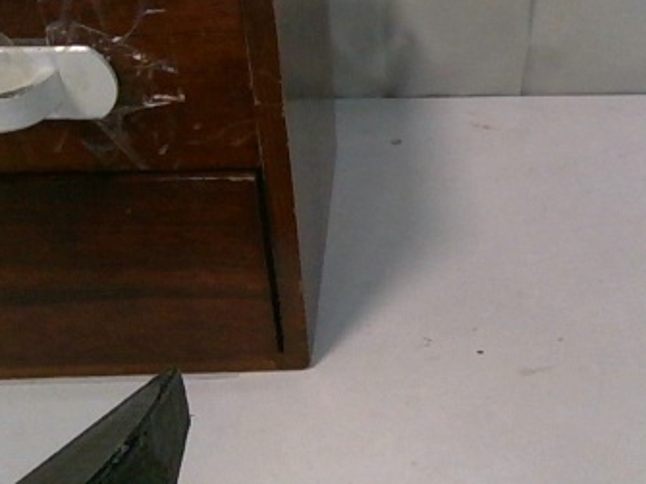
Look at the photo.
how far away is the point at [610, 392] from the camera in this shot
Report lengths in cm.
It's 36.8 centimetres away.
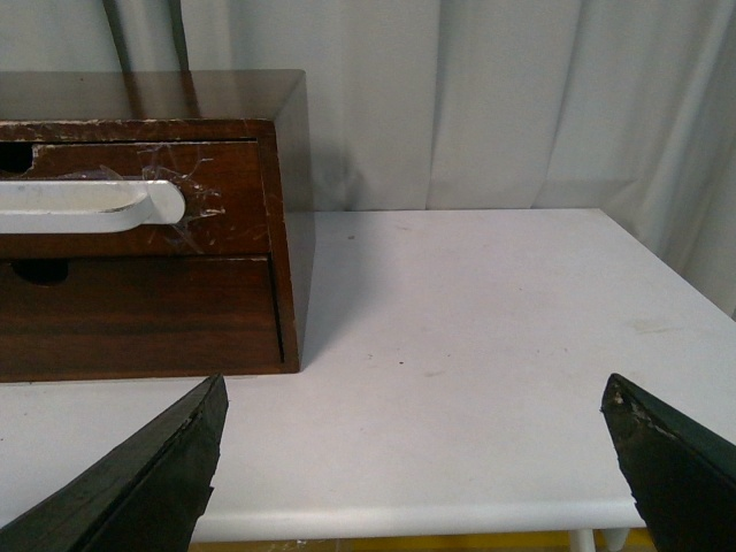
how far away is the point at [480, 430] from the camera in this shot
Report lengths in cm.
It's 34.2 centimetres away.
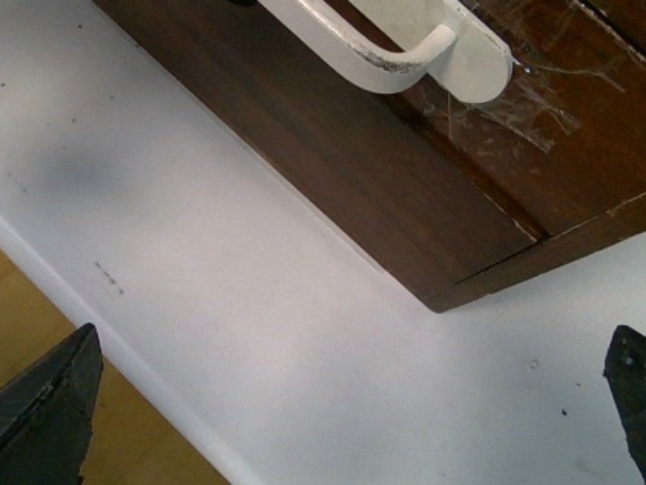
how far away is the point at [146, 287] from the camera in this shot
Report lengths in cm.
It's 29.9 centimetres away.
